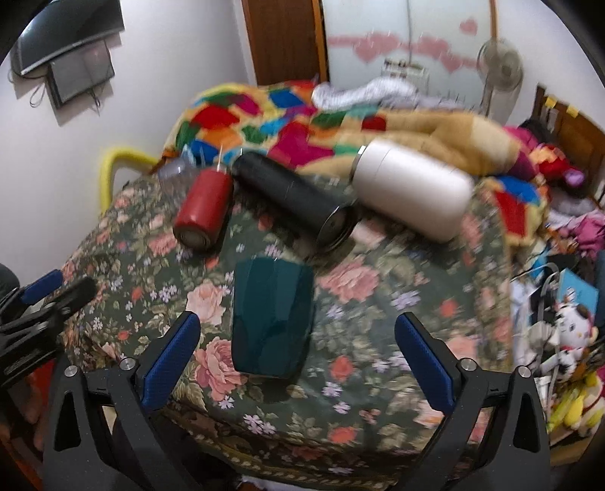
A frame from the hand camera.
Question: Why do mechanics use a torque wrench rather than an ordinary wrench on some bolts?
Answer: A torque wrench lets them tighten a bolt to a specific torque, so it is neither too loose nor too tight.

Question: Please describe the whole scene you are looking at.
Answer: I see a surface covered with a dark floral cloth, holding a red bottle, a black cylindrical container, a white cylindrical container and a dark teal cup-like object. Behind it are colorful blankets, a fan and a pale panel decorated with pink hearts. A screen hangs on the wall at the left, and soft toys and other clutter are piled at the right.

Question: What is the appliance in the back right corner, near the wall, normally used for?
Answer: Blowing air to cool people

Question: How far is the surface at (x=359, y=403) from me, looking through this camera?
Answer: About 6.4 in

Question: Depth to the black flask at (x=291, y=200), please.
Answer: About 9.7 in

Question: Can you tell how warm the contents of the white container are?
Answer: No, I can't tell its temperature.

